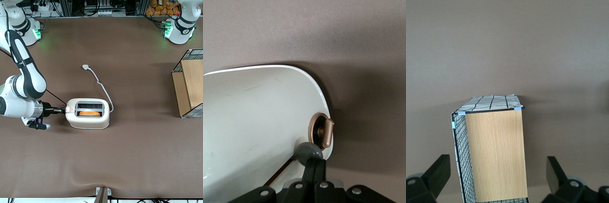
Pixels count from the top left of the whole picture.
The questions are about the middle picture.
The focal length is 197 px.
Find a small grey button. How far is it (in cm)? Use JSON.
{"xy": [308, 151], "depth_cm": 15.5}
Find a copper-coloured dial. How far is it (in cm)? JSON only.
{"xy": [322, 131], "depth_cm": 19.3}
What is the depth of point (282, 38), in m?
0.23
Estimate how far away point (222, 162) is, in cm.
11.4
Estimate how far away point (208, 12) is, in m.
0.26
